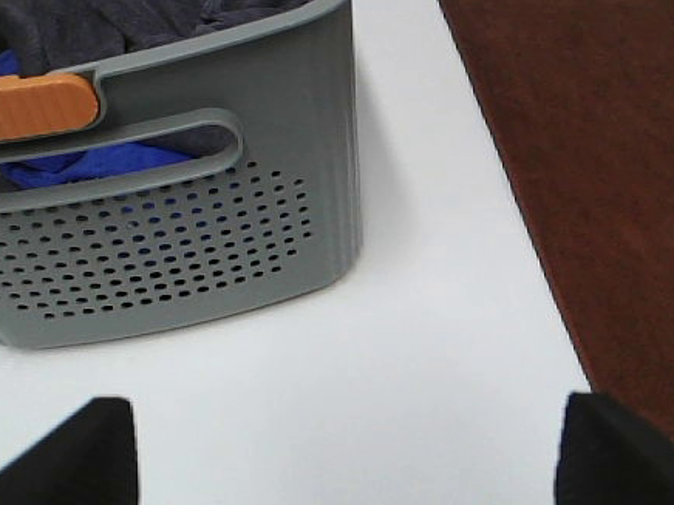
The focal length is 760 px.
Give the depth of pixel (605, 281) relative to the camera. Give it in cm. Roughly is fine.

44 cm from the camera.

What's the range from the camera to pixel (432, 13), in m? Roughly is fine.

0.65 m or so.

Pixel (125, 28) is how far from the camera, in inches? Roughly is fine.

I'd estimate 19 in.

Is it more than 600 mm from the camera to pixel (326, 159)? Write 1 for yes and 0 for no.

0

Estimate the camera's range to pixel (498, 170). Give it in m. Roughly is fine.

Looks like 0.52 m.

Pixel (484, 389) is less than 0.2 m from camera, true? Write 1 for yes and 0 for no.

0

